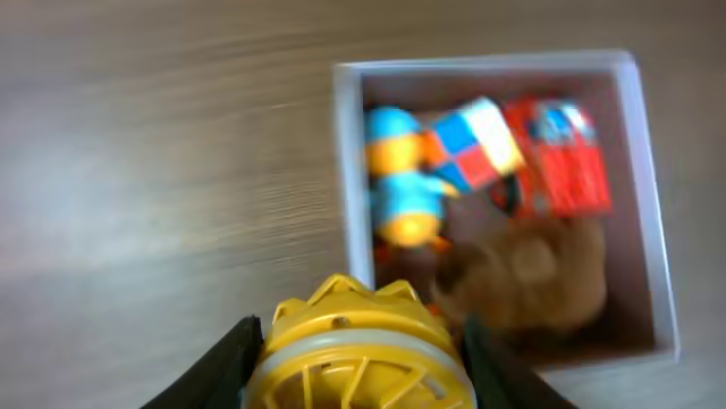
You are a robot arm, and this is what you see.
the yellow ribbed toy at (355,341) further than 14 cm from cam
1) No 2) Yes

1

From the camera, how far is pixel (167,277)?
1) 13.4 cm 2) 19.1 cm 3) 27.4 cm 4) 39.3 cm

3

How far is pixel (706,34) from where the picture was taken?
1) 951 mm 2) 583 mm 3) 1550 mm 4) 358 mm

4

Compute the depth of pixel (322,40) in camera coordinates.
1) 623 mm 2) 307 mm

2

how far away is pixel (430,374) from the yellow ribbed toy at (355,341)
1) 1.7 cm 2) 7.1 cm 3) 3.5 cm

1

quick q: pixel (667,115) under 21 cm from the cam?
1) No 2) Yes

1

